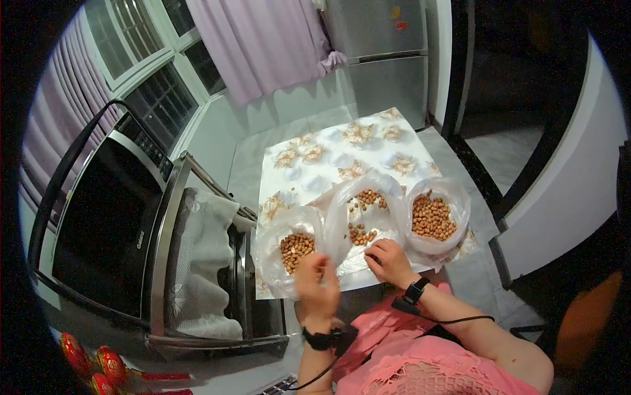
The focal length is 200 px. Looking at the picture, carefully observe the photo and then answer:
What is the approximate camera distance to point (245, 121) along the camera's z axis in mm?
1734

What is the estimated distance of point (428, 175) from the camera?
1.895ft

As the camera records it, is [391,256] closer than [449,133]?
Yes

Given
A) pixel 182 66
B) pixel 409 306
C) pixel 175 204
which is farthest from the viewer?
pixel 182 66

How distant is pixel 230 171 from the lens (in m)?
1.809

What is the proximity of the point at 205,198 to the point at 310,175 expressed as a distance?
15.15 inches

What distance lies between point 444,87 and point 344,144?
94.1cm

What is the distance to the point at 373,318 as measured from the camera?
54.5 cm

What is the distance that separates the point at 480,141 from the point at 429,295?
1.285 m

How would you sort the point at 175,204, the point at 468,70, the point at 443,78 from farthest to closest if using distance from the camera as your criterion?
the point at 443,78 > the point at 468,70 > the point at 175,204

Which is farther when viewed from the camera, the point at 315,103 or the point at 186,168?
the point at 315,103

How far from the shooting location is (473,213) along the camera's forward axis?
0.978 m

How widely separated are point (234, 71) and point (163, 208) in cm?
138.9

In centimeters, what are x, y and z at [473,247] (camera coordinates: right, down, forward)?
(38.4, 14.1, 40.8)

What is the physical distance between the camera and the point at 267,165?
77.0 cm

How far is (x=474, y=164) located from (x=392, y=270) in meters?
1.175

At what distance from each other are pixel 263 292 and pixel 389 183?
1.425ft

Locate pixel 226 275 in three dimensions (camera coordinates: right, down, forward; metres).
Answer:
(-0.386, 0.315, 0.658)

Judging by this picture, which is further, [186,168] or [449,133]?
[449,133]

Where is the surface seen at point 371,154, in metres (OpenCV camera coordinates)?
(0.154, -0.132, 0.668)

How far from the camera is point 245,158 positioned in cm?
183.8

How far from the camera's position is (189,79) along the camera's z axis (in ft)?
4.248

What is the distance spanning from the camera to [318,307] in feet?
0.965
